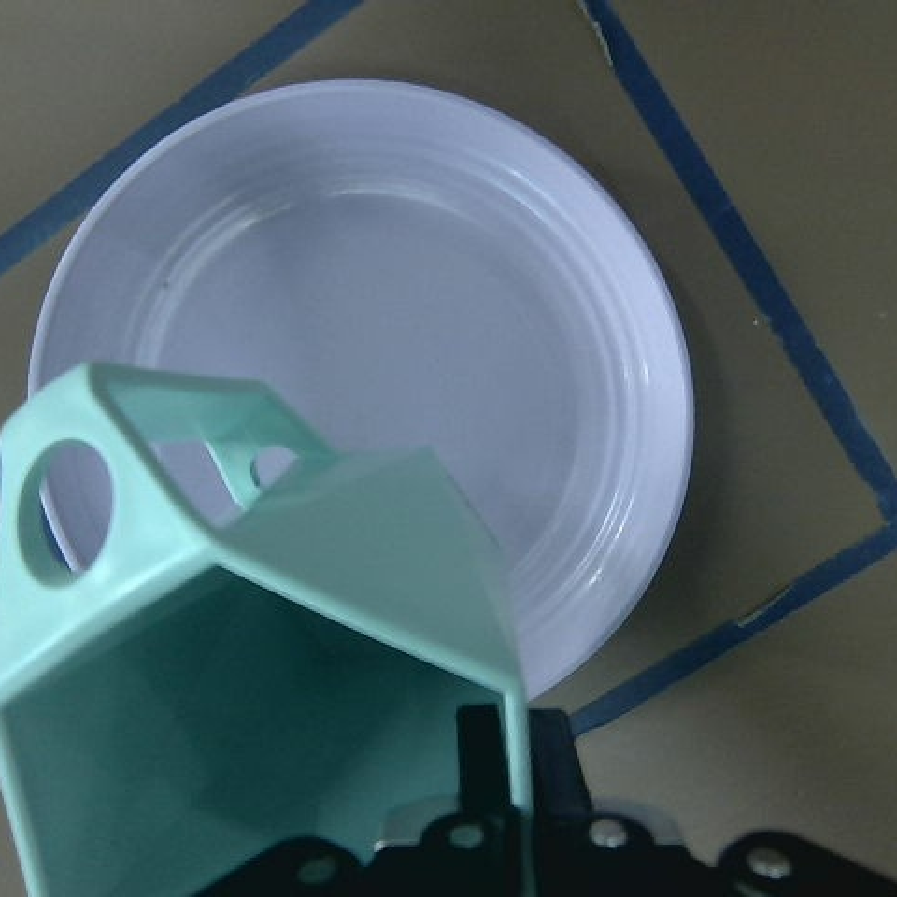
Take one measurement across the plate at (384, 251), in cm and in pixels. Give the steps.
True size ≈ 18.8 cm
Edges: (130, 170), (680, 501)
Size in the image = √((680 - 130)² + (501 - 170)²) = 642 px
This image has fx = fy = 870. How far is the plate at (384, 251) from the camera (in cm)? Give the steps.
Depth = focal length · true size / size in the image = 870 · 18.8 / 642 = 25.5 cm
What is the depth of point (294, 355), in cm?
27.9
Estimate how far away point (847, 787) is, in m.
0.307
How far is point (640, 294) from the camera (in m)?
0.255
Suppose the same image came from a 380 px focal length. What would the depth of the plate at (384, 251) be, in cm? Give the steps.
Depth = focal length · true size / size in the image = 380 · 18.8 / 642 = 11.1 cm
